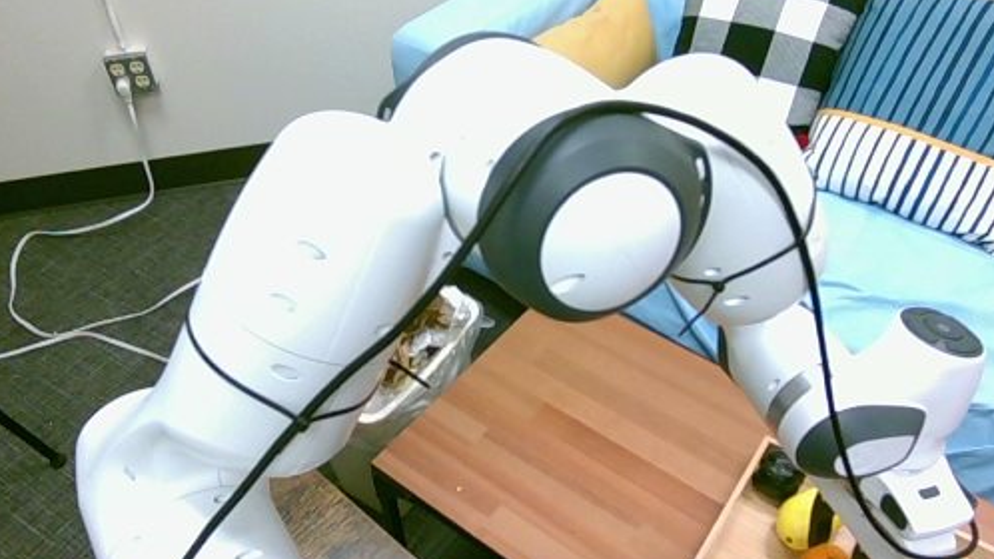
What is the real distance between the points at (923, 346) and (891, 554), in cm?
22.3
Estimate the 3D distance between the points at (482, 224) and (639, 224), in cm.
7.3
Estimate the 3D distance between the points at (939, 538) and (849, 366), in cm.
19.1
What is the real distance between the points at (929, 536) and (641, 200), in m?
0.51
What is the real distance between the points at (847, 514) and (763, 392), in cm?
20.9
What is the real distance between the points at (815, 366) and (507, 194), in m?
0.41
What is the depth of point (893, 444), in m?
0.64
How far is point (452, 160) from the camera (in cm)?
40.2
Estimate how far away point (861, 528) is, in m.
0.77
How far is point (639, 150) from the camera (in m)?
0.36
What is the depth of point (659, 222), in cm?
37.1
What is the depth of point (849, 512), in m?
0.79
